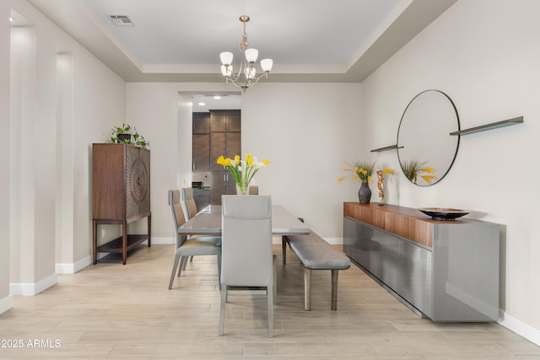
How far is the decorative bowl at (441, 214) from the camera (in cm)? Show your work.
Endpoints: (418, 210), (469, 213)
Physical size ≈ 39.4 cm
Size in pixels = √((469 - 418)² + (213 - 210)²) = 51 px
Focal length ≈ 320 px
Distance = focal length · physical size / size in pixels = 320 · 39.4 / 51 = 247.2 cm
